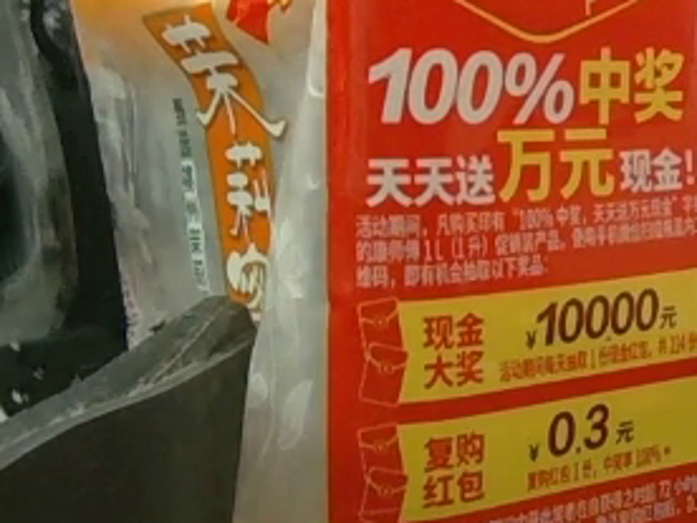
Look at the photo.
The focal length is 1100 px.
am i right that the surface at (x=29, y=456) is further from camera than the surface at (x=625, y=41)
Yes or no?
no
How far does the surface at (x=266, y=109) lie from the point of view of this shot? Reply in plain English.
Roughly 12 cm.
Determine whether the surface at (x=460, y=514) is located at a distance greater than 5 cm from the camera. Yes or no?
yes
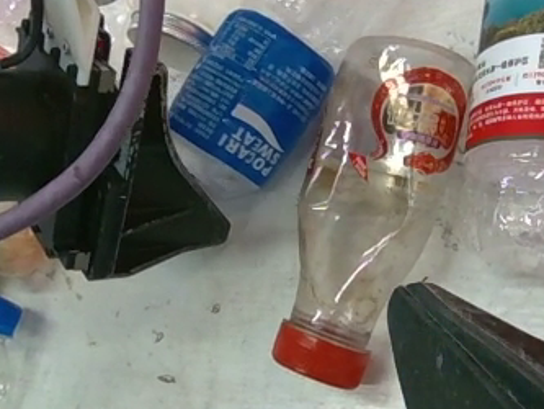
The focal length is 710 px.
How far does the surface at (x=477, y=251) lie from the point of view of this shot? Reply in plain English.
Roughly 32 cm.
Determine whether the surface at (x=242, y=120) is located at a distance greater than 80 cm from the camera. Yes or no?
no
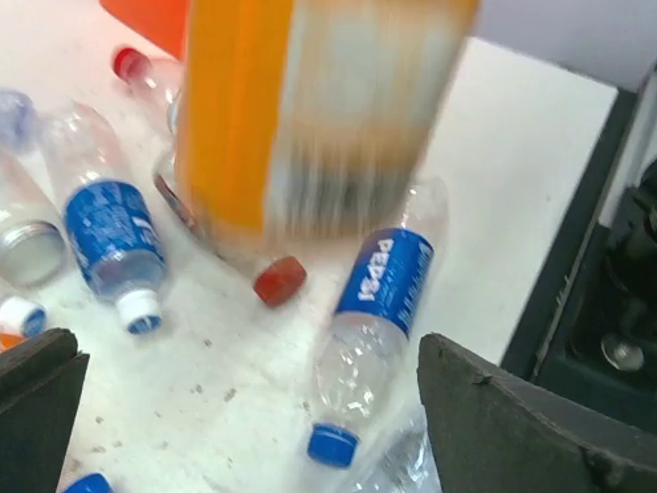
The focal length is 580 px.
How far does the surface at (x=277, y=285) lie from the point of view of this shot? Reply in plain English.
Roughly 42 cm.
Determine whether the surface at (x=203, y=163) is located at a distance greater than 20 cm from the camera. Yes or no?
no
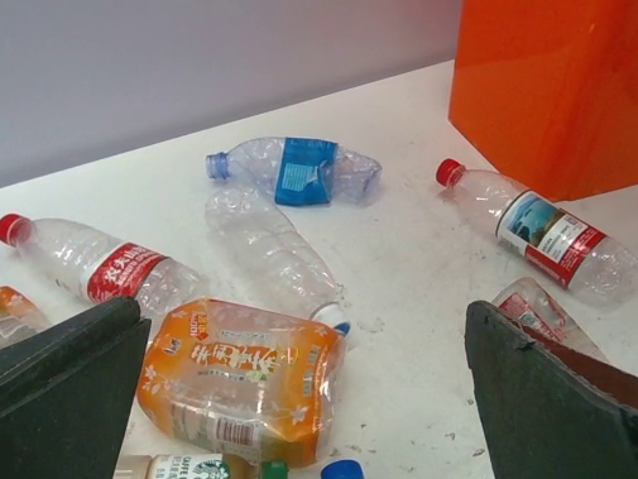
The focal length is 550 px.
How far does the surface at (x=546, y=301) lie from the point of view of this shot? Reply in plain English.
Roughly 47 cm.
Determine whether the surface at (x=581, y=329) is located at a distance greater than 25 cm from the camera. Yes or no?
yes
